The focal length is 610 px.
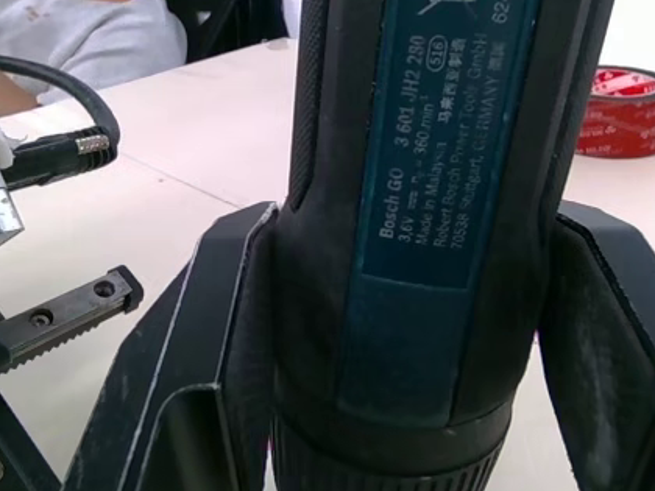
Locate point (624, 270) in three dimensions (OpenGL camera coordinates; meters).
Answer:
(0.033, -0.003, -0.069)

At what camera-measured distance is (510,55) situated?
6.1cm

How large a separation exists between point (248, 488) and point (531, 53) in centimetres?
5.7

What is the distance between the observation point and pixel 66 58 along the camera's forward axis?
860 mm

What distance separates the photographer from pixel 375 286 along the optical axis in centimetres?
7.3

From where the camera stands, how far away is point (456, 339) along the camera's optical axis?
7.5 cm

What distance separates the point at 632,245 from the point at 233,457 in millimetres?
53

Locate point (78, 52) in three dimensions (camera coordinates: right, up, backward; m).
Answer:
(-0.363, 0.281, -0.864)

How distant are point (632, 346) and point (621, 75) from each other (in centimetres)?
49.3

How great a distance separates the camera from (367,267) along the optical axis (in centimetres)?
7.2

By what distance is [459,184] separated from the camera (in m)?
0.07

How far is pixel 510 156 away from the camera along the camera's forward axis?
0.213 ft

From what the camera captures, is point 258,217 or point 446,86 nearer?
point 446,86

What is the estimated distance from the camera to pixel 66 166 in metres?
0.15

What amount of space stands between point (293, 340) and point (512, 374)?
0.03 m

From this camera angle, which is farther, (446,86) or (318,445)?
(318,445)

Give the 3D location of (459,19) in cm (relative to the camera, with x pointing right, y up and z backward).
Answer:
(1.3, 2.3, -6.0)

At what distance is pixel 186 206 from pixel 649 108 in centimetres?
33.0

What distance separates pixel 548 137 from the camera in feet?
0.22
